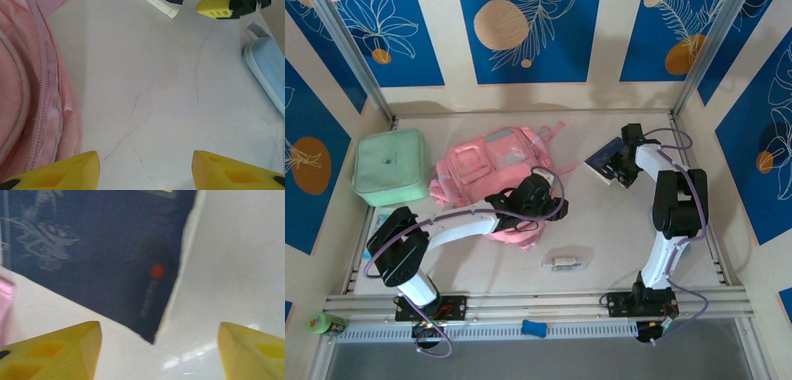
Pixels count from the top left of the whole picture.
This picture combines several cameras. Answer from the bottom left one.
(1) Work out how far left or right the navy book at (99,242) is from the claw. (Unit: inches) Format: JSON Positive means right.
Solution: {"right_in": -1.4}
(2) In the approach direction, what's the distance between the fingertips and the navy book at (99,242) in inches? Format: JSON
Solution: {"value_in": 1.6}
